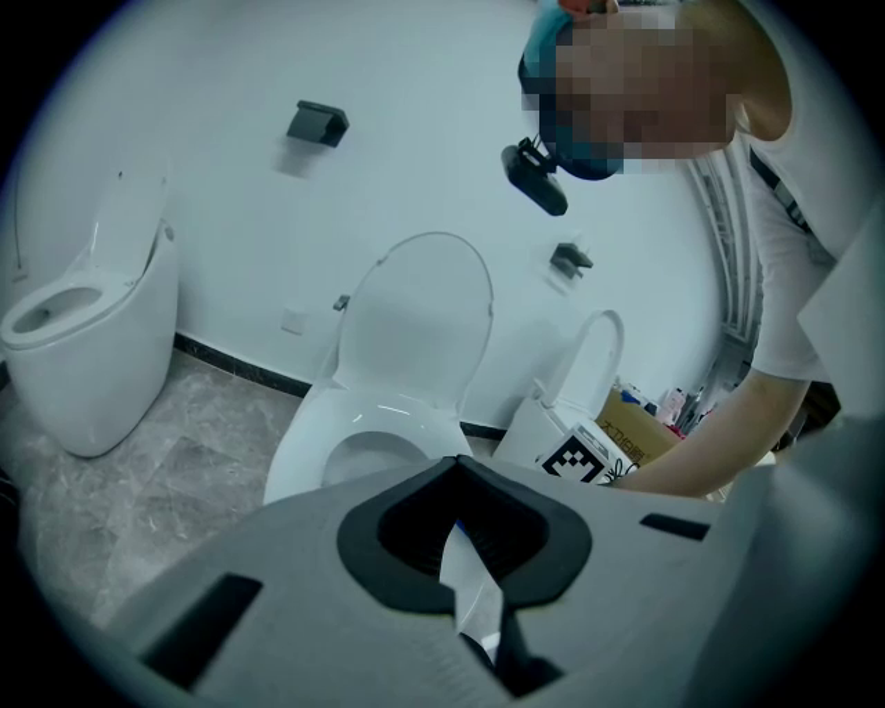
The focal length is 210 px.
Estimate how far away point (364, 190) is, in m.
0.57
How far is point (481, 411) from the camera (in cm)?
109.5
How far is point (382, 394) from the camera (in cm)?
46.1
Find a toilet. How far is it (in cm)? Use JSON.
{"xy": [372, 414], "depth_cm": 41.1}
